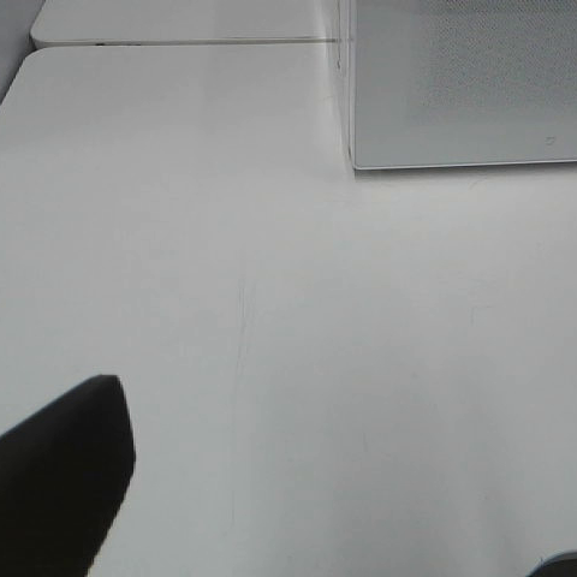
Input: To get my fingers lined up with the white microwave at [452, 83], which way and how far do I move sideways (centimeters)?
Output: 7.2 cm to the right.
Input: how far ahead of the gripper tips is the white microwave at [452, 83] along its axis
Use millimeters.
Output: Approx. 392 mm.
